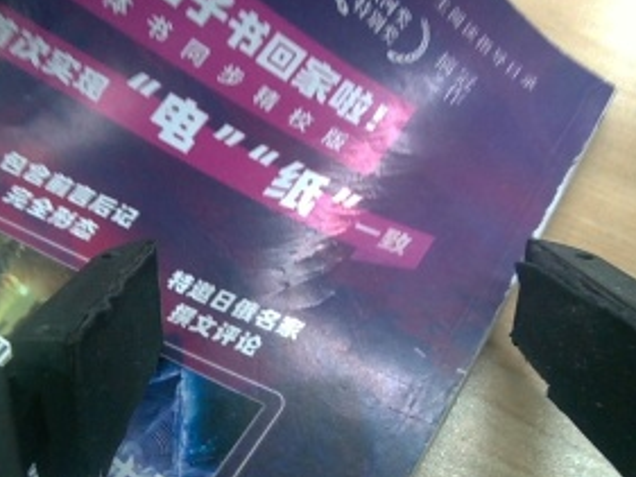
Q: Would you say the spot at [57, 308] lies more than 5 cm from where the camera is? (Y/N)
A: Y.
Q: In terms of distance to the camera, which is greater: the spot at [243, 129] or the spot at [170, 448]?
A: The spot at [243, 129].
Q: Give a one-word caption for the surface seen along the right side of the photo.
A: Table
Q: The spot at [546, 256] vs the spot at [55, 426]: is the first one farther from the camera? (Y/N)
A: Y.
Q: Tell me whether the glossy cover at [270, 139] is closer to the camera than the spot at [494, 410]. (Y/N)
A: N.
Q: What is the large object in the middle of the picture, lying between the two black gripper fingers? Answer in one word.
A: Book
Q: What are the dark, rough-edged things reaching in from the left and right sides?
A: Black gripper fingers
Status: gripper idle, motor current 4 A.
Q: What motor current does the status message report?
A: The status message reports a motor current of 4 A.
